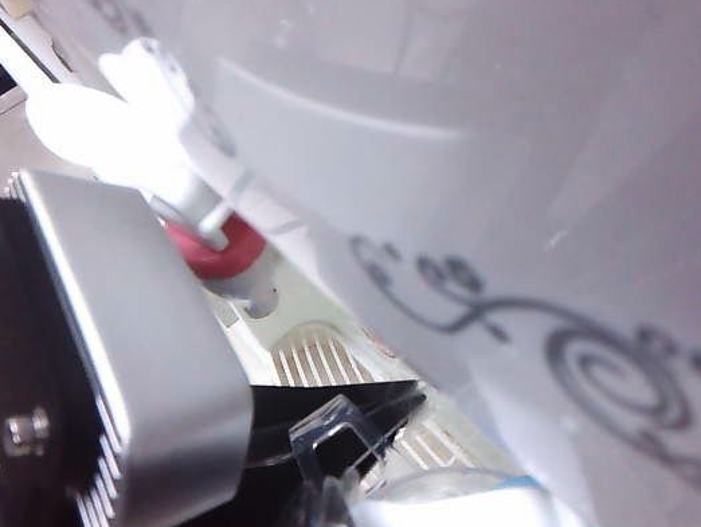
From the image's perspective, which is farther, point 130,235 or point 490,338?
point 130,235

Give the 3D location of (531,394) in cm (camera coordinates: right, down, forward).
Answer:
(1.9, 1.4, 6.4)

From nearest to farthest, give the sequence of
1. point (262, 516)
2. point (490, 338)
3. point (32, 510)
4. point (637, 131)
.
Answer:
point (637, 131) → point (490, 338) → point (32, 510) → point (262, 516)

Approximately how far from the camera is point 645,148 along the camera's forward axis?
0.032 m

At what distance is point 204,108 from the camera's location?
87 millimetres

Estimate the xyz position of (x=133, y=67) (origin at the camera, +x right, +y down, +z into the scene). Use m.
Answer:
(-0.036, -0.033, 0.104)

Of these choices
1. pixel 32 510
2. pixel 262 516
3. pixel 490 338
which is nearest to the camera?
pixel 490 338

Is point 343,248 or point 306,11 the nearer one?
point 306,11

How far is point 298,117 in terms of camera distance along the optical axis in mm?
64

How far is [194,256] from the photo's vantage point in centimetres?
15.9

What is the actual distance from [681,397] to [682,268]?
13mm

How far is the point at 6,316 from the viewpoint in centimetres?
8.9

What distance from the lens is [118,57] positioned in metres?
0.106

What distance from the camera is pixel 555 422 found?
64 mm

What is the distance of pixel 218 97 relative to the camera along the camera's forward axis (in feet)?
0.260

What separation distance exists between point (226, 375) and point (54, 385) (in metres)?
0.026

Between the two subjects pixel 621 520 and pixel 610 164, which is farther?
pixel 621 520

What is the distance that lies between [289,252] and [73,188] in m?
0.041

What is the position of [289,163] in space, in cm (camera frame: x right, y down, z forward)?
(-0.7, -1.2, 7.4)

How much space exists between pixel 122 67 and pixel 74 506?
73 mm

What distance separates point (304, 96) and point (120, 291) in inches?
2.03

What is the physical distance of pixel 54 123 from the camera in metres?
0.147

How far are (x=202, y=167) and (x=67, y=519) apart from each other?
0.203 ft
